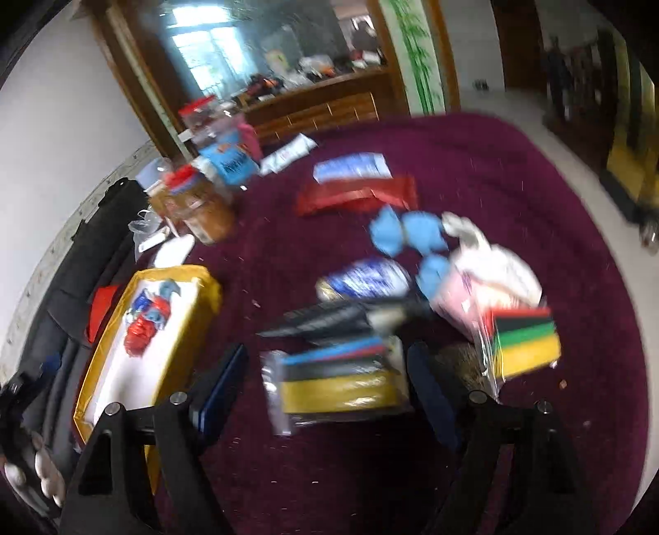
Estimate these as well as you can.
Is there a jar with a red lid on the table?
Yes, near the left edge.

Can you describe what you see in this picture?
Your gripper is over a table covered in a dark purple cloth, with wrapped packets, jars, light blue items and a yellow-rimmed tray on it, in a room with a large wood-framed mirror.

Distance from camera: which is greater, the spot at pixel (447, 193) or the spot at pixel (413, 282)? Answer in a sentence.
My answer is the spot at pixel (447, 193).

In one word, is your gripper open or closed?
Open

